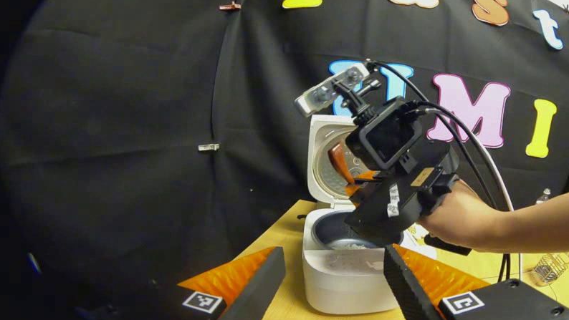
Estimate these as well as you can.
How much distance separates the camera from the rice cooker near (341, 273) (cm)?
29.8
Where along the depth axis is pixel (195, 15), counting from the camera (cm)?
72.1
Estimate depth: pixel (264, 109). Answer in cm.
95.2
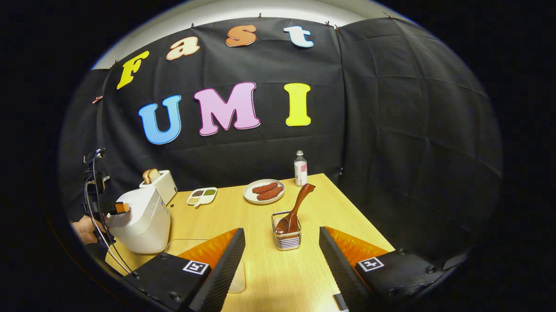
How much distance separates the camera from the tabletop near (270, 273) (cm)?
26.9
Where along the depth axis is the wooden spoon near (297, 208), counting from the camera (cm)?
39.4
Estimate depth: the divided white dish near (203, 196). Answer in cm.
68.0
